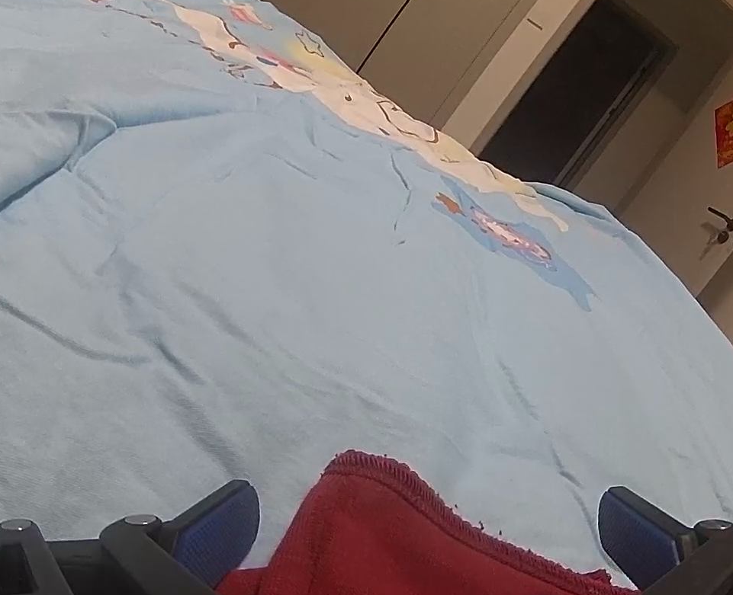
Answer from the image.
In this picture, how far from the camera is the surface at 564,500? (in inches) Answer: 9.2 in
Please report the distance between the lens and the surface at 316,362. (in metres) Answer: 0.221 m
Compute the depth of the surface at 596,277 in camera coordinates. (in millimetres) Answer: 794 mm
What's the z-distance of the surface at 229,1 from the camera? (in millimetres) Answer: 1256 mm
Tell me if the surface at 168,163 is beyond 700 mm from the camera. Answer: nope
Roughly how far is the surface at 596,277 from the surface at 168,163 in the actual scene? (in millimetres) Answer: 673 mm
